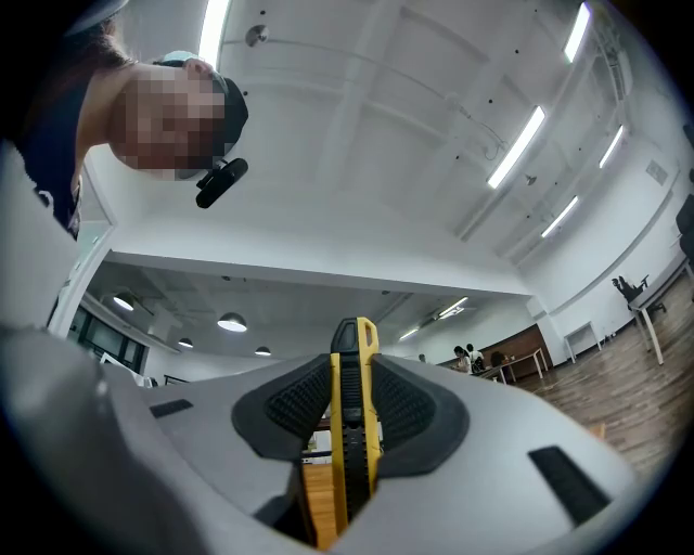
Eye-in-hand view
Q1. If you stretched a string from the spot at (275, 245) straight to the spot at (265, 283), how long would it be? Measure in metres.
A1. That's roughly 2.9 m.

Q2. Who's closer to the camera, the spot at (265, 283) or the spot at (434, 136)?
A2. The spot at (434, 136), I think.

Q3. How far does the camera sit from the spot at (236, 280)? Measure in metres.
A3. It's roughly 3.9 m from the lens.

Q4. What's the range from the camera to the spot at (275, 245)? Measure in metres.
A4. 1.6 m.

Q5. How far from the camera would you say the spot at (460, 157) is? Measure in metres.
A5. That's 2.0 m.

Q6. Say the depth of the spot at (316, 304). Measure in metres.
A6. That's 5.2 m.

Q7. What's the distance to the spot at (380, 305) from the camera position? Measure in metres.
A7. Maybe 5.6 m.

